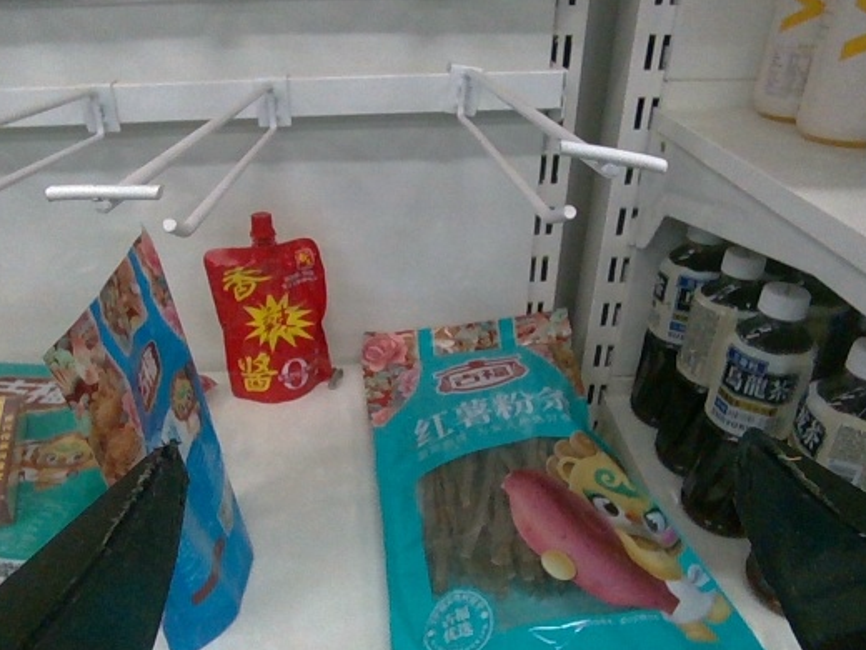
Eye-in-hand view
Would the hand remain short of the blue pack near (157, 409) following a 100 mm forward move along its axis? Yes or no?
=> Yes
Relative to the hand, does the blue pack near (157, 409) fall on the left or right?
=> left
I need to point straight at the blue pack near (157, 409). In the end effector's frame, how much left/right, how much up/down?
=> Left by 136 mm, down by 156 mm
